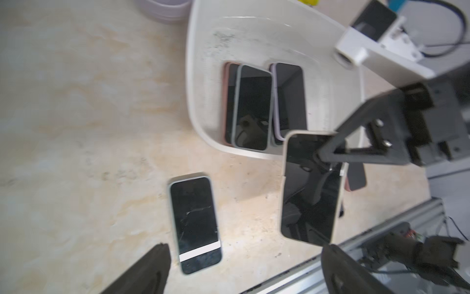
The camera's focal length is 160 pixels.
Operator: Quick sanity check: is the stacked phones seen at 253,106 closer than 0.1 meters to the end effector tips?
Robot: No.
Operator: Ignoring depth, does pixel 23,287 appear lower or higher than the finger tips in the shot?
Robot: Lower.
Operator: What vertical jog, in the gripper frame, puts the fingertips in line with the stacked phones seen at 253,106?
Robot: 0.025 meters up.
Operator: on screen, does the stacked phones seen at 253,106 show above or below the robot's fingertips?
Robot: Above.
